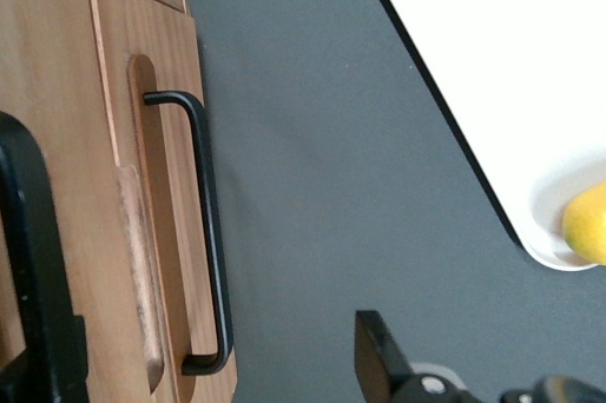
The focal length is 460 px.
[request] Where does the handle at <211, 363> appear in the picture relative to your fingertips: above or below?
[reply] In the picture, the handle at <211, 363> is below the fingertips.
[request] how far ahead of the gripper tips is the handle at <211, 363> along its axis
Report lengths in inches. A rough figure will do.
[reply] Around 4 in forward.
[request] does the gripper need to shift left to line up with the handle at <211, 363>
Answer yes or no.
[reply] yes
